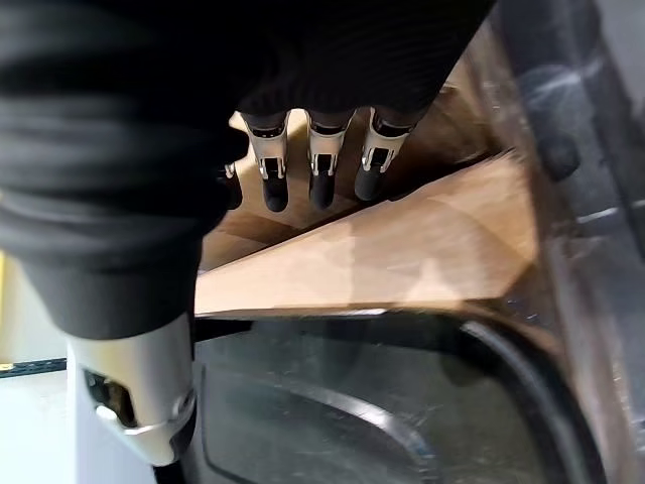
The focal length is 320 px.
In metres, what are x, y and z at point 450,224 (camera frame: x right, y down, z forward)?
(0.053, -0.012, 0.118)

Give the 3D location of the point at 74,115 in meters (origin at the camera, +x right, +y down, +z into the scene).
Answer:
(-0.031, -0.019, 0.042)

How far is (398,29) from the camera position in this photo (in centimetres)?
5.7

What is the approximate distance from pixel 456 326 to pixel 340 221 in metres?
0.069

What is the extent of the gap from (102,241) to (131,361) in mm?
28

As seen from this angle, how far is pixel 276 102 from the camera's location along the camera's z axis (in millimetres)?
71

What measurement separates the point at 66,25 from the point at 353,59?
4.6cm

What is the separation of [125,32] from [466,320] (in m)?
0.116

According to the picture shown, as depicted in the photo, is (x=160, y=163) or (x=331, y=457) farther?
(x=331, y=457)

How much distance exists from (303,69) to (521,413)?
118 mm

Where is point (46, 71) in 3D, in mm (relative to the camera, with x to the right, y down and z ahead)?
(-32, -23, 38)

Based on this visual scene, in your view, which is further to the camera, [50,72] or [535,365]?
[535,365]

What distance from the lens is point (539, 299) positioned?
10.8cm

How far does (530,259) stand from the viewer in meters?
0.102

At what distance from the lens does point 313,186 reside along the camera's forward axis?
5.71 inches

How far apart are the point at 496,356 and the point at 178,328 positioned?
10.1cm

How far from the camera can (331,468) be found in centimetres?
15.1

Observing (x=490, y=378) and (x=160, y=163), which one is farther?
(x=490, y=378)

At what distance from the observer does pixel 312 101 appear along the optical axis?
0.235 feet

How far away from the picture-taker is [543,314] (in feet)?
0.370

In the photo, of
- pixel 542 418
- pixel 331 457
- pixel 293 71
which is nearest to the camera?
pixel 293 71

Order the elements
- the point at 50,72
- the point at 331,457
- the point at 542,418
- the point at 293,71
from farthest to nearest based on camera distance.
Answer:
the point at 331,457
the point at 542,418
the point at 293,71
the point at 50,72

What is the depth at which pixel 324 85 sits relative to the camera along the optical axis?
2.66 inches
